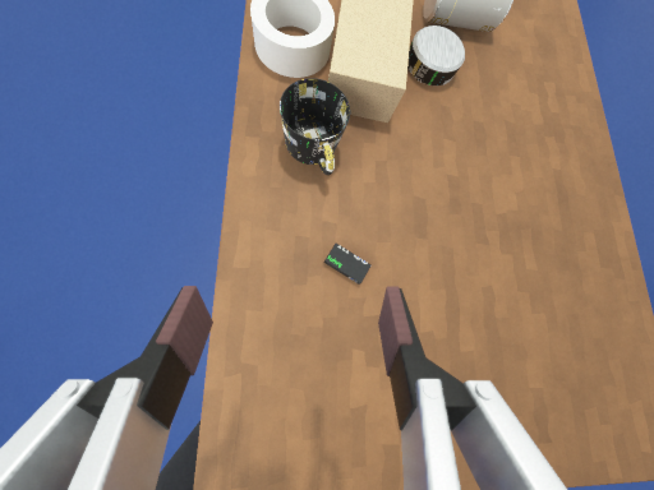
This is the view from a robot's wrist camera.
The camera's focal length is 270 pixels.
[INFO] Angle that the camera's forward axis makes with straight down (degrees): 15
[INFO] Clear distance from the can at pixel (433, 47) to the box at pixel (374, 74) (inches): 0.7
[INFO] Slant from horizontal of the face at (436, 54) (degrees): 0
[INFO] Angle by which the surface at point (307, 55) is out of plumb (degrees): 0
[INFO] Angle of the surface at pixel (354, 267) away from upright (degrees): 90
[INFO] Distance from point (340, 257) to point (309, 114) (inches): 8.2
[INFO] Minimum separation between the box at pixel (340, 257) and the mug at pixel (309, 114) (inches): 3.4
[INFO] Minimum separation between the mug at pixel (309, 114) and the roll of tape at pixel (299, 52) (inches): 2.6
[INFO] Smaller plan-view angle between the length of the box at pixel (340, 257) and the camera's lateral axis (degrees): 31
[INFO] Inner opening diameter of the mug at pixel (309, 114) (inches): 3.2
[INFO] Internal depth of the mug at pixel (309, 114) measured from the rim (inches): 2.6
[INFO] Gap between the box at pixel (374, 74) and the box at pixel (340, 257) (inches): 7.9
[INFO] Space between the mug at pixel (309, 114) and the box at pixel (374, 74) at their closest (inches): 0.7
